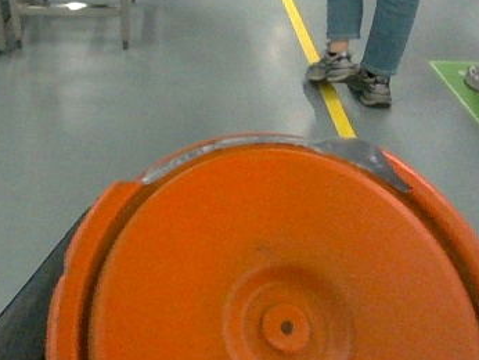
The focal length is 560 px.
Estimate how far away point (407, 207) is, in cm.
6.7
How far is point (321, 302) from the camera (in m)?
0.067
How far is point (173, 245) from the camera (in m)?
0.070
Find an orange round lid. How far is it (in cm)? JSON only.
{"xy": [269, 279], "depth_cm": 6.9}
